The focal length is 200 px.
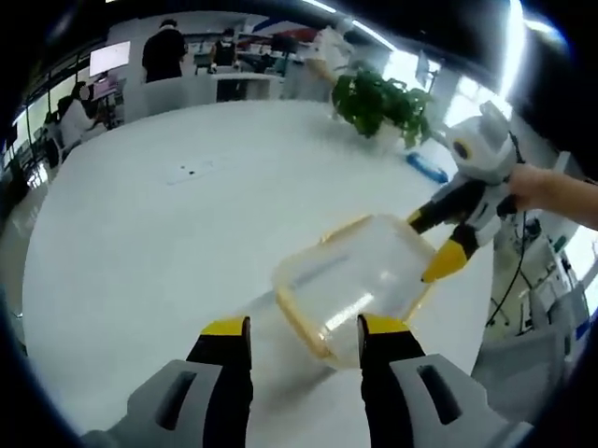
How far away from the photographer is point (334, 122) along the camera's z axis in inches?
30.08

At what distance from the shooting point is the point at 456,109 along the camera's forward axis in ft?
8.152

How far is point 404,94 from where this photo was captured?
0.455m

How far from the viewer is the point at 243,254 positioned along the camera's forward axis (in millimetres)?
236

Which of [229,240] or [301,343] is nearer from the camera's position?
[301,343]

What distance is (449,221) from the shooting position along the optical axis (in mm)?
206

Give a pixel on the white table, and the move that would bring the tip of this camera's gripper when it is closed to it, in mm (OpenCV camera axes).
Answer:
[140,243], offset (-223, -24, 79)

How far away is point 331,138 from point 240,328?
617 mm

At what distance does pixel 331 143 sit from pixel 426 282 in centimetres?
50.3

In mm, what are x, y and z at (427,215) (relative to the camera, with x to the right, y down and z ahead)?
(154, -11, 215)

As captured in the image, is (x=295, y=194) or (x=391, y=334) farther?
(x=295, y=194)

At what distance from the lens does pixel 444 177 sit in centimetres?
58.4

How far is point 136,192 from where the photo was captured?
0.860 feet

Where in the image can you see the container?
(357, 283)

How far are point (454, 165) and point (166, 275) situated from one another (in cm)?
136.4

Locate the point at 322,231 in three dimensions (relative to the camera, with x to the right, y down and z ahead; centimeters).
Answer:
(2.7, 1.0, 29.4)

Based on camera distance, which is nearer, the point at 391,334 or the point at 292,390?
the point at 391,334

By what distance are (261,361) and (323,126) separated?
0.733 metres

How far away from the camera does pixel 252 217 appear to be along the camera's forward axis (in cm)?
28.2
